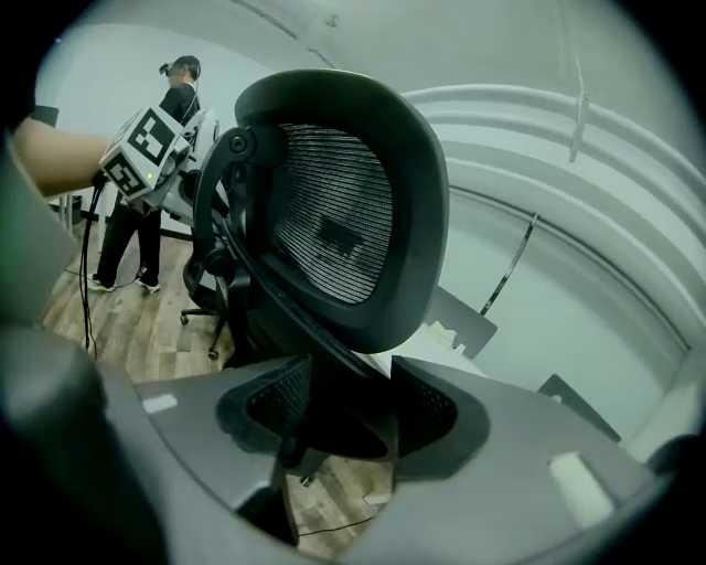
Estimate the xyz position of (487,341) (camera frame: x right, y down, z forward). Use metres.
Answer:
(0.693, 0.327, 0.703)

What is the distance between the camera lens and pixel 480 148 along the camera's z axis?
30.47 inches

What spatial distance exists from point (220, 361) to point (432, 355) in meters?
1.143

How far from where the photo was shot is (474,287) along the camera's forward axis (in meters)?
0.998

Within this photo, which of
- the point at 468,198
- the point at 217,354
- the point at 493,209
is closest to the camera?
the point at 217,354

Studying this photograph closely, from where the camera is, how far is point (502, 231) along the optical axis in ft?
2.937

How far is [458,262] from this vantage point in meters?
1.094

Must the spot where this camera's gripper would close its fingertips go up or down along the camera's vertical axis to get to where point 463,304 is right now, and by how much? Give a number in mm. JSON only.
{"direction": "down", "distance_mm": 85}

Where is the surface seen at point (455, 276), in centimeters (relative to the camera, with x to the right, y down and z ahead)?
(73.3, -1.7, 110.1)

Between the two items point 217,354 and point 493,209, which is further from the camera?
point 493,209

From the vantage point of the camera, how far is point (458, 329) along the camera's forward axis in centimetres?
80.9

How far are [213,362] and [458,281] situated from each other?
1.655 metres

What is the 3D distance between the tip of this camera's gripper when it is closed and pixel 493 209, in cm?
142.0

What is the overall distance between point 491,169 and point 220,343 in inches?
85.44

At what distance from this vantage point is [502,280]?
87.8cm

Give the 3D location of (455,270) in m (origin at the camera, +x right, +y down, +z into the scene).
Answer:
(0.737, -0.058, 1.105)

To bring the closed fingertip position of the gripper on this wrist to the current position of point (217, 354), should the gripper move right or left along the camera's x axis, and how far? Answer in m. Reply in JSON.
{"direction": "left", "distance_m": 0.818}

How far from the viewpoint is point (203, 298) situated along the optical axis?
2.280 feet

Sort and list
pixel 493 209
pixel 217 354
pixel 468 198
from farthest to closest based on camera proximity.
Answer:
pixel 468 198 > pixel 493 209 > pixel 217 354

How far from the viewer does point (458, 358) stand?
29.12 inches

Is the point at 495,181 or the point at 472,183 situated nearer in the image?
the point at 495,181

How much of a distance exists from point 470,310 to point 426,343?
307 millimetres

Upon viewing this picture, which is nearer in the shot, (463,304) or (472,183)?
(463,304)

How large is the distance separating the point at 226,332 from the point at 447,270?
1.665 metres

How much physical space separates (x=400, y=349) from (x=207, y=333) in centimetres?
121.6

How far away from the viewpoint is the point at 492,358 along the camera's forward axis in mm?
835

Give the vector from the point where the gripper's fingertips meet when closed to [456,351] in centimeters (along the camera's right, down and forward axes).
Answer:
(57.2, 34.9, 68.9)
